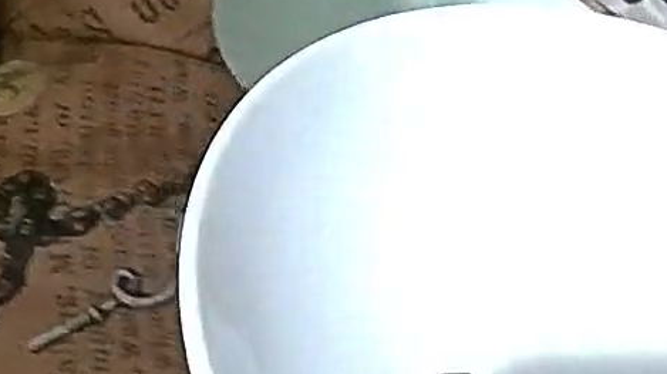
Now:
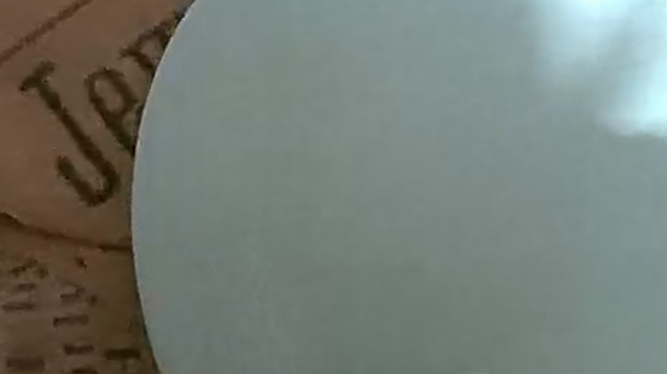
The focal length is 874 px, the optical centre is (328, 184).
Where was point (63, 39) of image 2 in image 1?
out of view
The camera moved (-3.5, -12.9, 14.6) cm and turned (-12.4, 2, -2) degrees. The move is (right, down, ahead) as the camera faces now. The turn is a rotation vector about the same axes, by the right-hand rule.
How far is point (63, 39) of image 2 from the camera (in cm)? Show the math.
Match in image 1: out of view, so can't triangulate
Depth ≈ 13.4 cm
